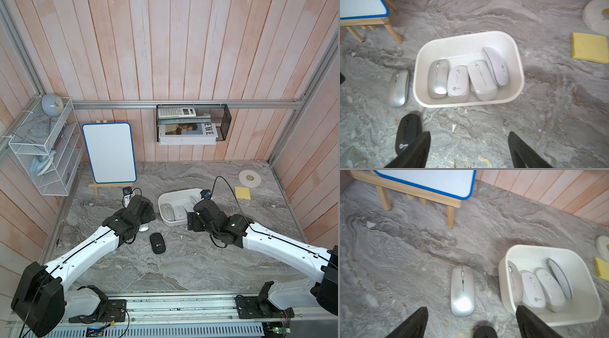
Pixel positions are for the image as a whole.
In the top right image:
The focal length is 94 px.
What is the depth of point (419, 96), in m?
0.221
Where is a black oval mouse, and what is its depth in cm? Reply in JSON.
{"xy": [407, 133], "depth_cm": 23.0}
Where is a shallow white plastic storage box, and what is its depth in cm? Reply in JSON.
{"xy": [466, 105], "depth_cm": 19.8}
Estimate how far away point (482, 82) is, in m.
0.239
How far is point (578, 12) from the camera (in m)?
0.297
